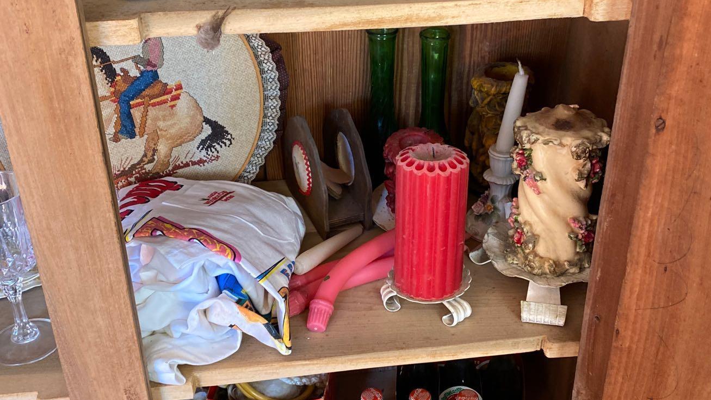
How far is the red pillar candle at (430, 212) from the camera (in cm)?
101.6
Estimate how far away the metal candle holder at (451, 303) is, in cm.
106.8
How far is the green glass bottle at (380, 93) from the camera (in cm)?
124.8
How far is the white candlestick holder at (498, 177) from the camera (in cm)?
116.0
